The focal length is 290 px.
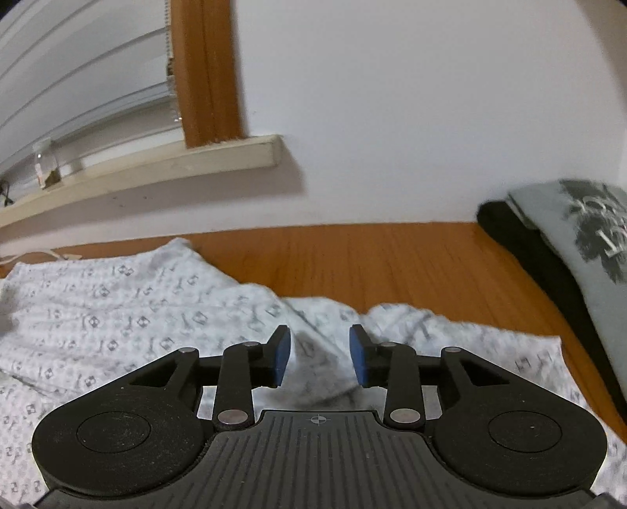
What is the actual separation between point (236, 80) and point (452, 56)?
23.6 centimetres

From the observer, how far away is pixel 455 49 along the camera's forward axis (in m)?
0.24

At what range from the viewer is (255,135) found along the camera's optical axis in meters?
0.29

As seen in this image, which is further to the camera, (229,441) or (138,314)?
(138,314)

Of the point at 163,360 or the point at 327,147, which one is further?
the point at 327,147

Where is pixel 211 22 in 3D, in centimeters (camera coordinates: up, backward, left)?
(24.9, -21.3, 11.3)

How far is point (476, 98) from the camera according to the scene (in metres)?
0.27

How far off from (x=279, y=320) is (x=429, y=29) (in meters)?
0.33

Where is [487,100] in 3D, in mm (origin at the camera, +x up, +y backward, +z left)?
(190, -266, -195)

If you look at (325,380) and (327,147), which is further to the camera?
(327,147)

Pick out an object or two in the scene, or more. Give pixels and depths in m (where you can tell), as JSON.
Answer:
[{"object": "folded clothes", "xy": [580, 251]}, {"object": "jar", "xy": [45, 165]}, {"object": "shirt", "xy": [118, 298], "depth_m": 0.238}, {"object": "counter", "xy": [392, 259], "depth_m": 0.290}, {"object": "sill", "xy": [157, 165], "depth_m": 0.276}]

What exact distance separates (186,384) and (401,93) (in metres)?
0.32

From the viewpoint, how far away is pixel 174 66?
24.1 centimetres

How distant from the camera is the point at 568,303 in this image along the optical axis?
7.54 inches

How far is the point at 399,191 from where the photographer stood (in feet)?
1.09

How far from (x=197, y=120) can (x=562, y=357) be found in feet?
1.31

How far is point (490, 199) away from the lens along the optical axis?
33.3 centimetres

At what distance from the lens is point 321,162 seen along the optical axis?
12.41 inches
